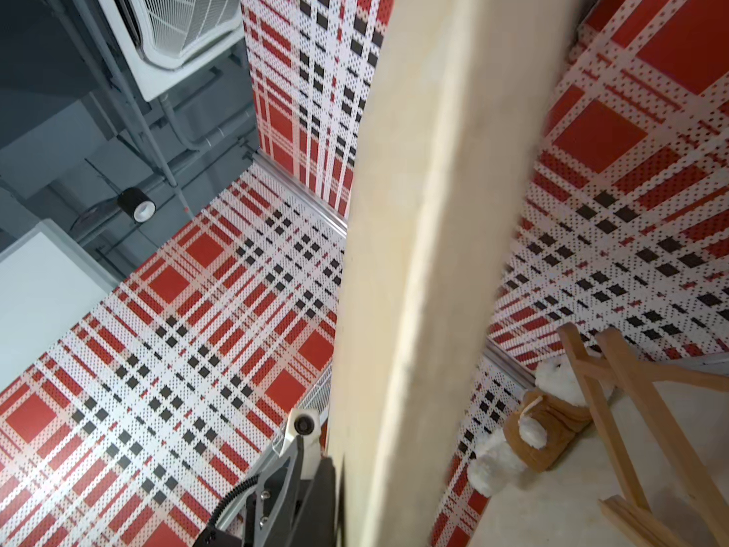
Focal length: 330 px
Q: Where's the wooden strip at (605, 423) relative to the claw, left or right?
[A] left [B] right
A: [B] right
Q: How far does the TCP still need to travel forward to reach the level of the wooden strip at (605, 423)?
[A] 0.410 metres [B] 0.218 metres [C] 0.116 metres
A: [B] 0.218 metres
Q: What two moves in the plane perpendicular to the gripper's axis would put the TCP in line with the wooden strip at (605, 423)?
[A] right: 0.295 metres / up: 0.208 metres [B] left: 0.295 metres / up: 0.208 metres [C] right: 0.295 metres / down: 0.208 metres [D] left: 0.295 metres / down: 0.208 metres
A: [C] right: 0.295 metres / down: 0.208 metres
